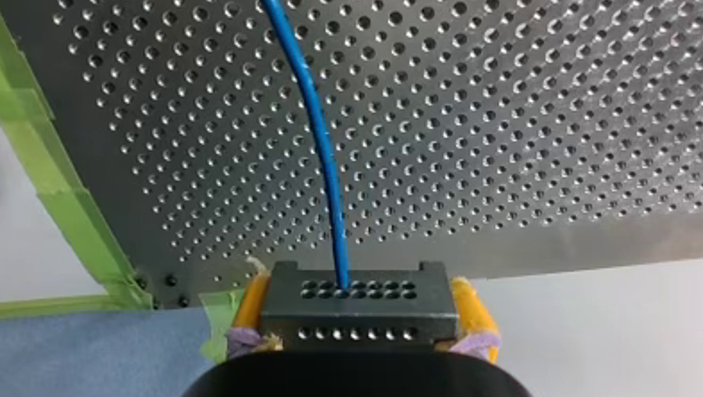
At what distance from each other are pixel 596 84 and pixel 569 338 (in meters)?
0.375

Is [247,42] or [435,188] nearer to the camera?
[247,42]

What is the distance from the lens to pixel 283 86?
1.230 feet

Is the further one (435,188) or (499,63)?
(435,188)

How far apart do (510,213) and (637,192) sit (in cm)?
9.9

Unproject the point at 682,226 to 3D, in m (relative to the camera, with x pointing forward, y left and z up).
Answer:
(0.459, -0.282, -0.024)

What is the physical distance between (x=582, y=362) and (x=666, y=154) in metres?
0.362

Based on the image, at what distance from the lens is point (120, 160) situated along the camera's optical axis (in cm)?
41.5

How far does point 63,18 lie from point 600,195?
0.413 meters

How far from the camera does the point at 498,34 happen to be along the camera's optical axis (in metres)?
0.352

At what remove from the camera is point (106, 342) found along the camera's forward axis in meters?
0.613

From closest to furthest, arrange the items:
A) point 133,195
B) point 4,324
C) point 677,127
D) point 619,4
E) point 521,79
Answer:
point 619,4
point 521,79
point 677,127
point 133,195
point 4,324

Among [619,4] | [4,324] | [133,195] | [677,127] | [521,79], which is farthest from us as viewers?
[4,324]

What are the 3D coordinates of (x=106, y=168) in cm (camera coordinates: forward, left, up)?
(42.1, 19.0, 2.3)

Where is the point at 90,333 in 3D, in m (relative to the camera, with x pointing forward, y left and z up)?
(0.606, 0.294, -0.152)

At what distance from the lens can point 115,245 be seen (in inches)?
18.69

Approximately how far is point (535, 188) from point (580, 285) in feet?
0.697

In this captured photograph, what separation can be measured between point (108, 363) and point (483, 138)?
501 millimetres

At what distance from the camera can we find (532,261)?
48.7 centimetres

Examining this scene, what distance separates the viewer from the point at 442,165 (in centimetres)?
41.8

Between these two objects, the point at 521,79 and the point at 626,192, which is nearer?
the point at 521,79

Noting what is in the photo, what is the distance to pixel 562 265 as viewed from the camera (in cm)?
49.2

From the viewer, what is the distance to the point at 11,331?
591mm
